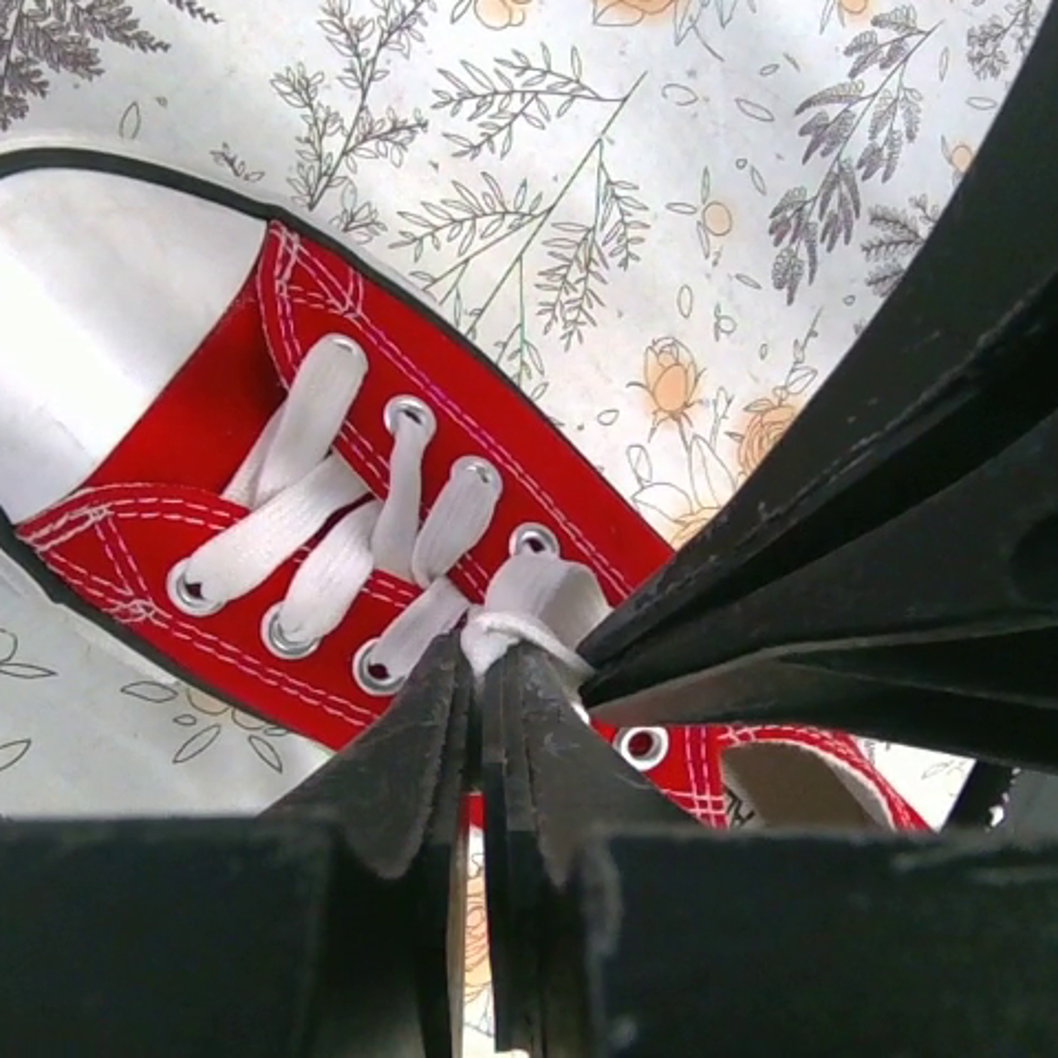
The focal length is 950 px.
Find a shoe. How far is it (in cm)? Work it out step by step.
Location: (206, 430)
Edges: (97, 635), (355, 258)
Size in pixels = sqrt((355 - 97)**2 + (635 - 258)**2) = 457 px
Real size ~ 8.1 cm
Distance from the camera = focal length * real size / size in pixels = 950 * 8.1 / 457 = 16.8 cm
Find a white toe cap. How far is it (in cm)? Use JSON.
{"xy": [82, 270], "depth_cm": 14.6}
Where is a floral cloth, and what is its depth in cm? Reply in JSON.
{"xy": [646, 175], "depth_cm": 24.3}
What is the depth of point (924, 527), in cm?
9.0
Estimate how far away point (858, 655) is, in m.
0.102
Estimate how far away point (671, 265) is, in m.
0.246
